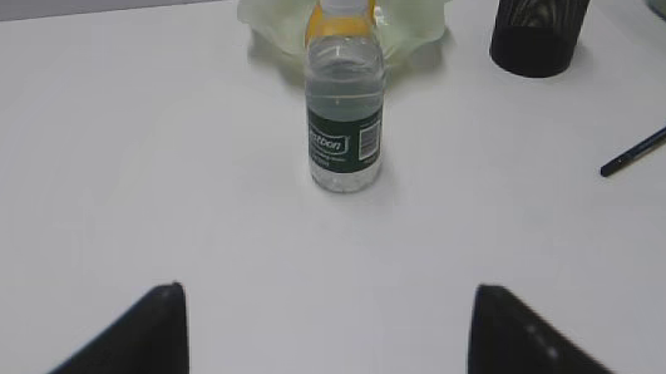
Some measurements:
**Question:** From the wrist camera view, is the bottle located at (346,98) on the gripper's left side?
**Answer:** No.

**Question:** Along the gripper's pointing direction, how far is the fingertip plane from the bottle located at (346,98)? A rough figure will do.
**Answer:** 32 centimetres.

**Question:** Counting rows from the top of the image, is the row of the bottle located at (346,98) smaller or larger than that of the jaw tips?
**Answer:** Smaller.

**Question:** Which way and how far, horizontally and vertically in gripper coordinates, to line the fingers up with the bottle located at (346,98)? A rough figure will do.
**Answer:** 2 centimetres to the right and 4 centimetres down.

